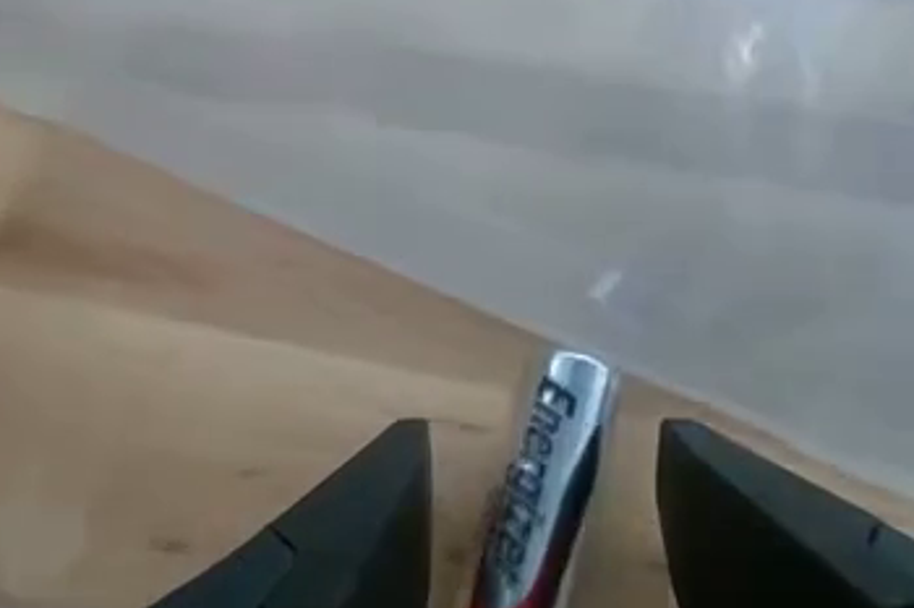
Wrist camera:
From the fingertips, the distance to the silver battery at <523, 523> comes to 10 millimetres.
